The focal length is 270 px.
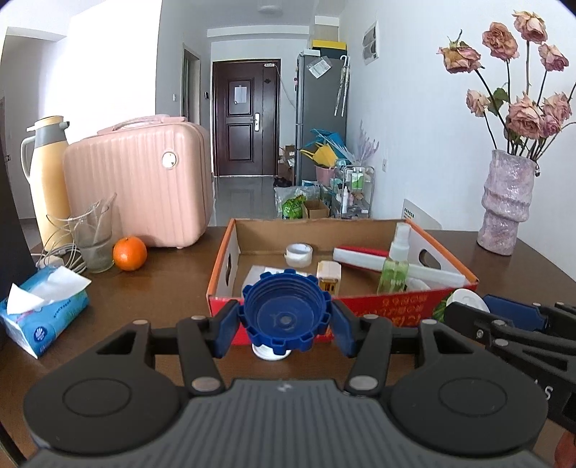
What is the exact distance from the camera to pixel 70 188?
0.412 meters

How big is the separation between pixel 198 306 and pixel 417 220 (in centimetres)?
132.6

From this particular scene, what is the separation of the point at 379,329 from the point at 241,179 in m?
4.671

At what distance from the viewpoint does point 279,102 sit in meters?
4.276

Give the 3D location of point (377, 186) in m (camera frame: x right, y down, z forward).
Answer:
(0.715, -0.419, 2.003)

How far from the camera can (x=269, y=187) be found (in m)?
4.126

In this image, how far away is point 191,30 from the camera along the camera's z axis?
2.737 m

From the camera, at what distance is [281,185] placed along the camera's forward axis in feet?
12.812

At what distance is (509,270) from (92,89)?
11.595 feet

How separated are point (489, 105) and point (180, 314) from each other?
2.200 feet

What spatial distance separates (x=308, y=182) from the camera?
3.033m

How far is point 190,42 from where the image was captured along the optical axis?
2828mm

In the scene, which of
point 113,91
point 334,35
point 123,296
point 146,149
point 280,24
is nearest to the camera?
point 123,296

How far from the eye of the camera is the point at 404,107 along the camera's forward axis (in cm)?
143.1

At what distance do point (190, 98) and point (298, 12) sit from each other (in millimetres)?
2089

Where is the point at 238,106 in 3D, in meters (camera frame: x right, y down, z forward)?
(-0.830, -2.350, 4.289)

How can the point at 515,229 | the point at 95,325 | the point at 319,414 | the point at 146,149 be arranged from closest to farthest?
the point at 319,414, the point at 95,325, the point at 146,149, the point at 515,229

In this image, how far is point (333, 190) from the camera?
2359 millimetres

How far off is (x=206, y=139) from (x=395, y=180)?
4.877 feet

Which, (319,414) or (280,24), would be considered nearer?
(319,414)

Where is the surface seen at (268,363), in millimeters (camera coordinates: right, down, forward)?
(-19, 135, 270)

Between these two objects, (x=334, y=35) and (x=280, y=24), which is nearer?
(x=334, y=35)

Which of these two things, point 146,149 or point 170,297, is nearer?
point 170,297
